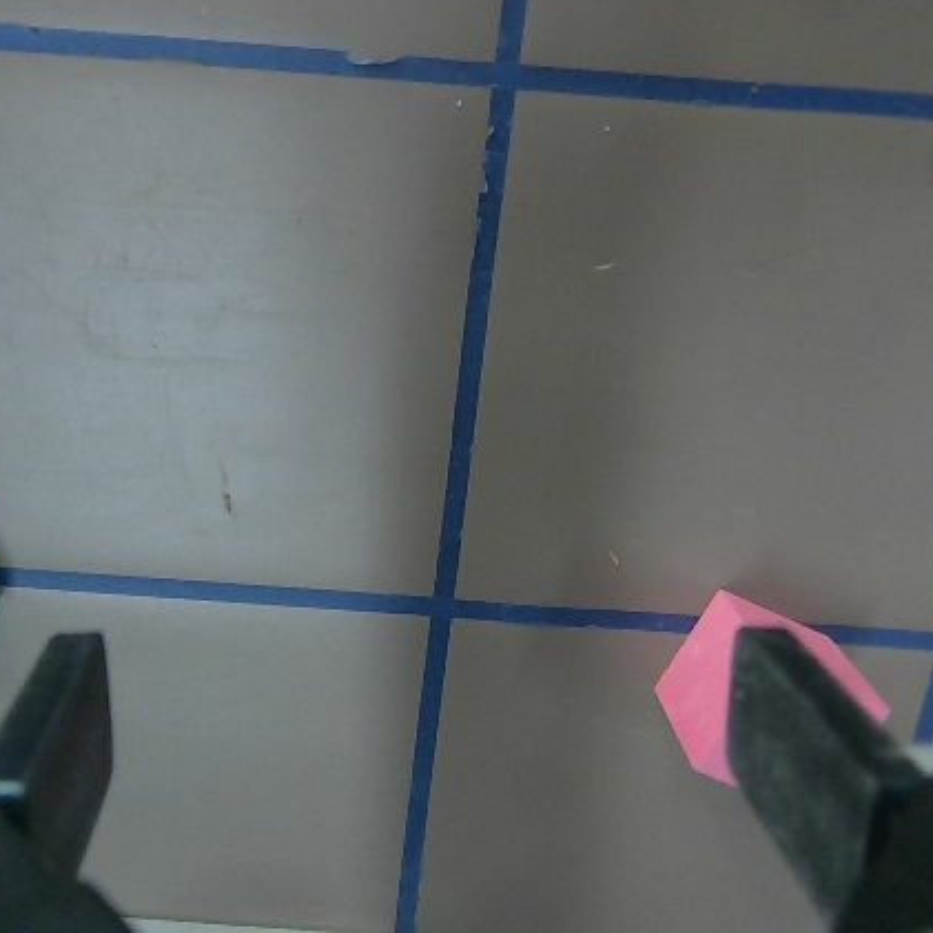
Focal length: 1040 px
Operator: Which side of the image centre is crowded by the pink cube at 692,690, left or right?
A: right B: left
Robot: A
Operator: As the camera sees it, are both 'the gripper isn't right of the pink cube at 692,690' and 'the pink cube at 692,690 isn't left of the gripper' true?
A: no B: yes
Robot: B
